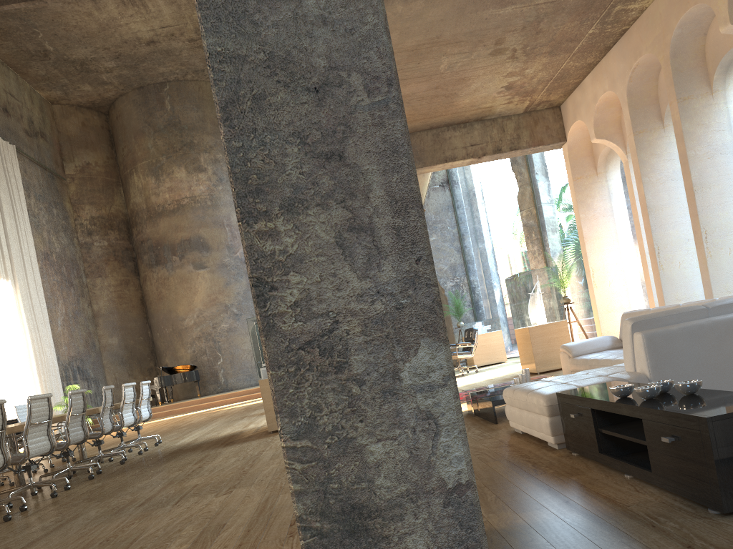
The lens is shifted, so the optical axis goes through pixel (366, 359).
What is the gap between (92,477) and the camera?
7027 mm

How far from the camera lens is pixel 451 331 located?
15965 mm

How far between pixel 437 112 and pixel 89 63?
1639cm

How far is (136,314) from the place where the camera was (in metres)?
23.6

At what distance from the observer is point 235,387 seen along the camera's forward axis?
22.5 metres

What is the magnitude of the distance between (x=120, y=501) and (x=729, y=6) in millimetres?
6722

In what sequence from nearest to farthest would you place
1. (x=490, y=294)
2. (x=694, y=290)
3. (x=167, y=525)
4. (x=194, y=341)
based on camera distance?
(x=167, y=525) → (x=694, y=290) → (x=194, y=341) → (x=490, y=294)

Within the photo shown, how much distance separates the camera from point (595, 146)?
930 cm

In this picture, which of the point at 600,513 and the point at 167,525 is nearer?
the point at 600,513

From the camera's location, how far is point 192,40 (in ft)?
65.5

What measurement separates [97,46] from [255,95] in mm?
21452

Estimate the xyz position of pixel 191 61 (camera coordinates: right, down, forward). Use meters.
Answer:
(-5.92, -10.08, 21.27)

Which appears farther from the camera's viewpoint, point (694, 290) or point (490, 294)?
point (490, 294)

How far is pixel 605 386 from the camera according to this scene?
3639 mm

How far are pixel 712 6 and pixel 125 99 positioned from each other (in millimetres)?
21529

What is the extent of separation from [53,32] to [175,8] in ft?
11.8

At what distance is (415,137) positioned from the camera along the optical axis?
9.23 meters

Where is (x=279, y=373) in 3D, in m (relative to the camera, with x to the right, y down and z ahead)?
(-0.21, 0.03, 1.51)

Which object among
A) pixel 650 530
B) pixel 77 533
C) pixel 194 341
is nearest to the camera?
pixel 650 530

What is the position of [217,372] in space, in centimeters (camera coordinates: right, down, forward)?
(-529, 45, 2241)

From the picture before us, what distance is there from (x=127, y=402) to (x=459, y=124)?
20.5ft

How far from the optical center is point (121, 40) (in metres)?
19.2
